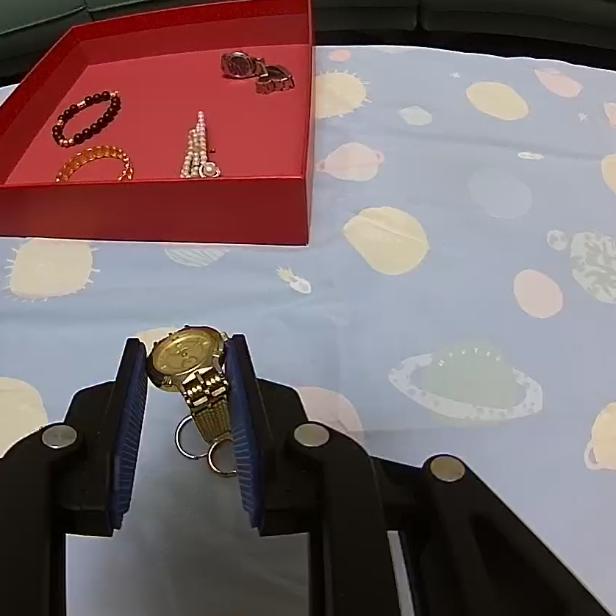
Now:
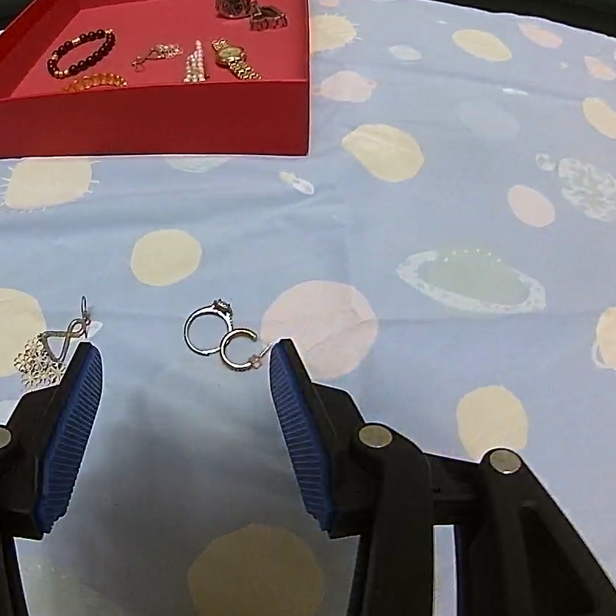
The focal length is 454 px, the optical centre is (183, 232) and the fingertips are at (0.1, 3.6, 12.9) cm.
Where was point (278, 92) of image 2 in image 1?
[274, 188]
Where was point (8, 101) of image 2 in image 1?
[4, 187]
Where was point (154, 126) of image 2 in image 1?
[151, 218]
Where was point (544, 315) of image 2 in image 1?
[539, 418]
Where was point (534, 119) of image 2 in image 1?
[548, 188]
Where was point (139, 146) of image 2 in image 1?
[139, 232]
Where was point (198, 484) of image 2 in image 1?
[180, 579]
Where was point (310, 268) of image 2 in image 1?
[301, 374]
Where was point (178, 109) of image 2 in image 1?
[175, 201]
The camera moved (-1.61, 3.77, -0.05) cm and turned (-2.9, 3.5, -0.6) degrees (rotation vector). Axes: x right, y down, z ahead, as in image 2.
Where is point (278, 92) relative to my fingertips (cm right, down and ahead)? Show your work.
Same point in image 1: (274, 188)
Lens distortion: too large to triangulate
Estimated depth ≈ 21.0 cm
Right of the camera ≈ 4.6 cm
Down from the camera ≈ -6.8 cm
From the fingertips = (right, down, depth) − fingertips = (4.6, -6.8, 21.0) − (0.1, 3.6, 12.9) = (4.5, -10.4, 8.1) cm
Between the fingers? no
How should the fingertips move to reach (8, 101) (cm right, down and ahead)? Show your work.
Same point in image 1: (4, 187)
Lens distortion: too large to triangulate
Estimated depth ≈ 24.7 cm
Right of the camera ≈ -10.4 cm
Down from the camera ≈ -7.8 cm
From the fingertips = (right, down, depth) − fingertips = (-10.4, -7.8, 24.7) − (0.1, 3.6, 12.9) = (-10.5, -11.4, 11.8) cm
Between the fingers? no
